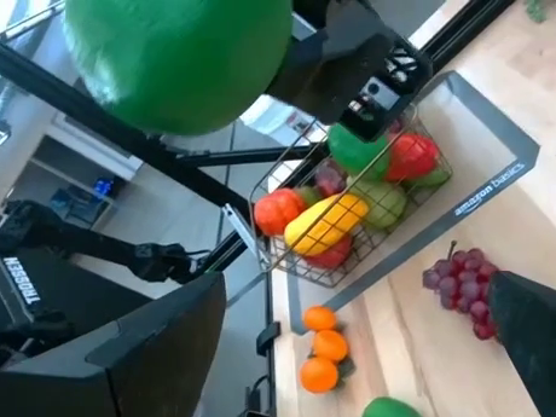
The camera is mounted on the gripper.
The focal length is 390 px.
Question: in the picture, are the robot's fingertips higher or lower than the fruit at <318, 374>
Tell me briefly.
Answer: In the picture, the robot's fingertips appear higher than the fruit at <318, 374>.

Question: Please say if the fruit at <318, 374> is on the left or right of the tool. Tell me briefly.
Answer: The fruit at <318, 374>? left.

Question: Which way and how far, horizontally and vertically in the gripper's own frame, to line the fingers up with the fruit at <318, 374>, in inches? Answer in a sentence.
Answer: The gripper should go 0.4 in left and 10.6 in down.

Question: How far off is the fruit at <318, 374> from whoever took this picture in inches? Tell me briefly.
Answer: Maybe 17.8 in.

